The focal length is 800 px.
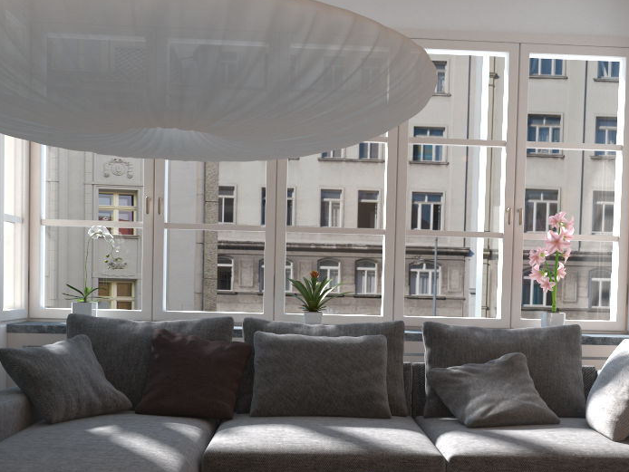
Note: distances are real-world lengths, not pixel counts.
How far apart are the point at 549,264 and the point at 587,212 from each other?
13.4ft

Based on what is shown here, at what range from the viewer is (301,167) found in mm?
60625

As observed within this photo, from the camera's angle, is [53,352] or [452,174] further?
[452,174]

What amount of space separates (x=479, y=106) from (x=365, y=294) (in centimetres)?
1562

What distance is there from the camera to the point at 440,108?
191 feet

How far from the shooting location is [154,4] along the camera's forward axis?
1586 mm

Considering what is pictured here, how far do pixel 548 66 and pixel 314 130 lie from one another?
5484cm

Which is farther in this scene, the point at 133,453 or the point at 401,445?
the point at 401,445

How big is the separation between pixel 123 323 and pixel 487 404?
182 centimetres

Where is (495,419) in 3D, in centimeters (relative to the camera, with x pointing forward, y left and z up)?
(348, -80, -82)

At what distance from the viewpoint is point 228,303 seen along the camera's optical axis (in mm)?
60843

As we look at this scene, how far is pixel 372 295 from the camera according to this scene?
5840 centimetres

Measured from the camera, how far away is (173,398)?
3650mm

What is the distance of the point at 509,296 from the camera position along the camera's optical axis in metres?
4.62

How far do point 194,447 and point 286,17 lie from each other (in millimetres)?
1966

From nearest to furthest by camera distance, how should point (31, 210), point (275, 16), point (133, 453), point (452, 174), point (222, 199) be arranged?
point (275, 16) → point (133, 453) → point (31, 210) → point (452, 174) → point (222, 199)

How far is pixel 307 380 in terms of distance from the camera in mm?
3716

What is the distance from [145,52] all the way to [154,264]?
9.90 ft

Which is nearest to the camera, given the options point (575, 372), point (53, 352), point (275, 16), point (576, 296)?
point (275, 16)

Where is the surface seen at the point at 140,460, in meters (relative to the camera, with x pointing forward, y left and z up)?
(2.73, 0.60, -0.78)

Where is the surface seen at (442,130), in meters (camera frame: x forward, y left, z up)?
(57.99, -9.18, 7.52)

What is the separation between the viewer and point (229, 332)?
3.99 meters

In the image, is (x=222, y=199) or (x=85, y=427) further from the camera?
(x=222, y=199)
